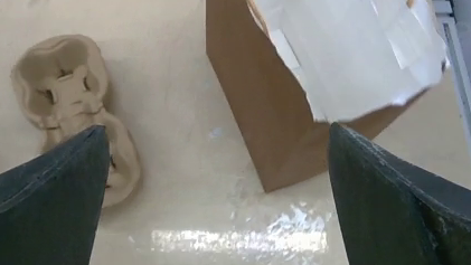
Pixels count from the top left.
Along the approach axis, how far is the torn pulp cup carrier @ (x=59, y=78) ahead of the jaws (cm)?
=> 27.1
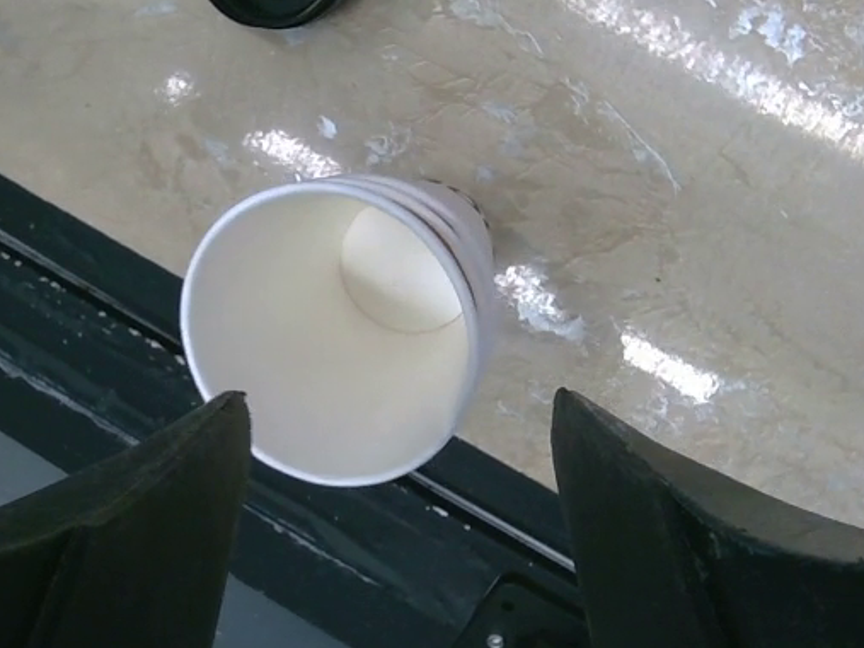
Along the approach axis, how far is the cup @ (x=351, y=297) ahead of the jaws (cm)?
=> 14.3
